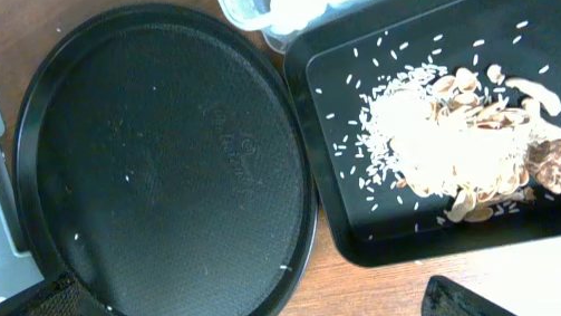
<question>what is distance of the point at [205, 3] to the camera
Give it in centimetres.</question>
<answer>It's 34.7 centimetres away.</answer>
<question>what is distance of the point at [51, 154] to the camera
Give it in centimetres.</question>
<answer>It's 40.9 centimetres away.</answer>
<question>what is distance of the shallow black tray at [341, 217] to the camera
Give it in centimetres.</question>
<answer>It's 31.7 centimetres away.</answer>
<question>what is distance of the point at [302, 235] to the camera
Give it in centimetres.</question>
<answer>It's 32.9 centimetres away.</answer>
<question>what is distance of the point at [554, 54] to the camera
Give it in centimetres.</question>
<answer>It's 27.5 centimetres away.</answer>
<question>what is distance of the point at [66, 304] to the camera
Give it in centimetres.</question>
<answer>It's 8.4 centimetres away.</answer>
